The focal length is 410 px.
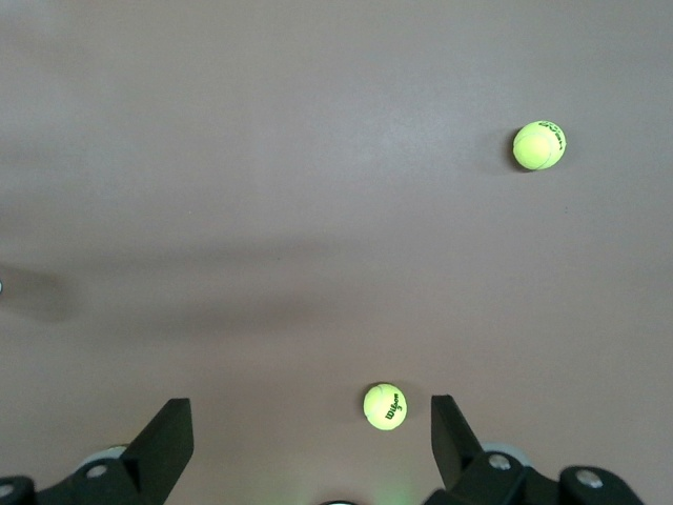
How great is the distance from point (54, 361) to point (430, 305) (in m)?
0.63

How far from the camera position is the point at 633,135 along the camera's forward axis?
59.3cm

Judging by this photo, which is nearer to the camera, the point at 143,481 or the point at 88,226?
the point at 143,481

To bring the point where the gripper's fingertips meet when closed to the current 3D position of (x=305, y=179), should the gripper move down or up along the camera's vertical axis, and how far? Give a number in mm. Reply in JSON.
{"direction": "up", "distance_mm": 172}

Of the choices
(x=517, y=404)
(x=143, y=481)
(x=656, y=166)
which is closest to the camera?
(x=143, y=481)

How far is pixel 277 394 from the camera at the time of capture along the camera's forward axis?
0.68 m

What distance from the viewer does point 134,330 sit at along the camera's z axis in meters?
0.66

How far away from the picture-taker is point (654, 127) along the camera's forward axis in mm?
590

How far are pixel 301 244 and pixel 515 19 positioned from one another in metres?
0.45

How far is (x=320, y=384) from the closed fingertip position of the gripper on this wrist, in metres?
0.53

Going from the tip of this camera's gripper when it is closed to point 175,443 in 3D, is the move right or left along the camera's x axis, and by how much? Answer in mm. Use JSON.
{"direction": "left", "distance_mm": 44}

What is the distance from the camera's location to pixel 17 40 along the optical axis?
1.928 ft

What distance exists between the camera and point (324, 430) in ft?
2.26

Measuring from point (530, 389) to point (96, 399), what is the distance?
731 millimetres

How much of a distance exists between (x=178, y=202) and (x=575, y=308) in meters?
0.65

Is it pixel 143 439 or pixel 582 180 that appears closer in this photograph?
pixel 143 439

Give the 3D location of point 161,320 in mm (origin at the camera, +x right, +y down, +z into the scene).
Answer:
(-289, 108, 660)

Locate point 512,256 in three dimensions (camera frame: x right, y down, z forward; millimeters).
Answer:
(269, 3, 629)

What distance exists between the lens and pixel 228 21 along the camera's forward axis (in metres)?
0.58

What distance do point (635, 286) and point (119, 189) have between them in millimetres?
819

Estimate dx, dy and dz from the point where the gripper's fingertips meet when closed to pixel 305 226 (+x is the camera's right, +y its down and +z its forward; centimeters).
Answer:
(-4.1, -10.2, 46.4)

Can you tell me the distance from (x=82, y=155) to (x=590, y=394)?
2.936 feet

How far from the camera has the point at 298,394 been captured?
0.68 metres

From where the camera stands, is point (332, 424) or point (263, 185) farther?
point (332, 424)

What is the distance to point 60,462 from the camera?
70.9 centimetres

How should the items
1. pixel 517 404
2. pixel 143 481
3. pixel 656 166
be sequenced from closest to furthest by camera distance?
pixel 143 481 → pixel 656 166 → pixel 517 404

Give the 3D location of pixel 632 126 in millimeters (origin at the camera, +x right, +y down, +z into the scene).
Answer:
(430, -187, 591)
